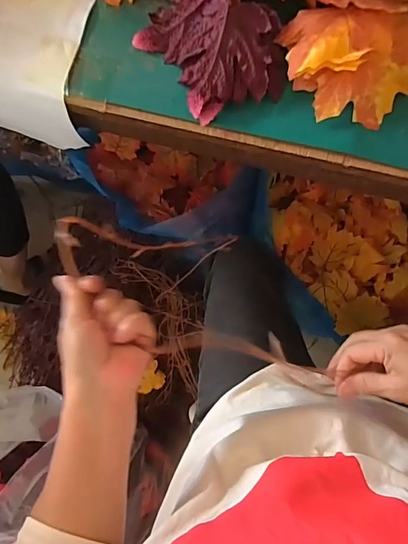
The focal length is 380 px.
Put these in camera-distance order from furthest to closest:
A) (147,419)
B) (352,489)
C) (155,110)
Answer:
(147,419), (155,110), (352,489)

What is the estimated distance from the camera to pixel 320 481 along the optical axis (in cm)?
24.7

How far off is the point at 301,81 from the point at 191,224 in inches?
19.55

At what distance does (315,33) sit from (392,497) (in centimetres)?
35.9

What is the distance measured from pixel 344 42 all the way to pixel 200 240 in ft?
1.793

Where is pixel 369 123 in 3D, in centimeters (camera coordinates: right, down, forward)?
(14.2, -12.4, 33.5)

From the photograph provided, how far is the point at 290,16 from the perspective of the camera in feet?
1.156

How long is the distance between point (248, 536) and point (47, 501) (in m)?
0.184

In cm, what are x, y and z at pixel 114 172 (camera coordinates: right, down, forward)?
(-21.2, -23.1, 97.8)

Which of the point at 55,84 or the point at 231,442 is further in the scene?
the point at 55,84

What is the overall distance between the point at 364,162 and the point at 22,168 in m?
0.880

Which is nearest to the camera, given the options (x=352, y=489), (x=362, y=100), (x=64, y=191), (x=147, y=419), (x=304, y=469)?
(x=352, y=489)

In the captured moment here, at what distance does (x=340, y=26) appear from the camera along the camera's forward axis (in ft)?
1.051

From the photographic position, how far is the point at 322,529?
0.194 metres

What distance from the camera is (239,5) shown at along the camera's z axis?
1.114ft

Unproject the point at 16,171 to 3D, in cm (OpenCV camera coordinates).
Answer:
(-44.3, -22.9, 98.1)

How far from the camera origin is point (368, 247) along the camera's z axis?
72.1cm

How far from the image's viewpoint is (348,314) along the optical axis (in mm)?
703

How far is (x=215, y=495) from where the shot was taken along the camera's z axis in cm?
29.6

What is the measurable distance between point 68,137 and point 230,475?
39.2 centimetres

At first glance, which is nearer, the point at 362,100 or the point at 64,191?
the point at 362,100

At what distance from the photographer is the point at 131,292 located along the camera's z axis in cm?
94.4

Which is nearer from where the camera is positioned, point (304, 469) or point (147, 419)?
point (304, 469)
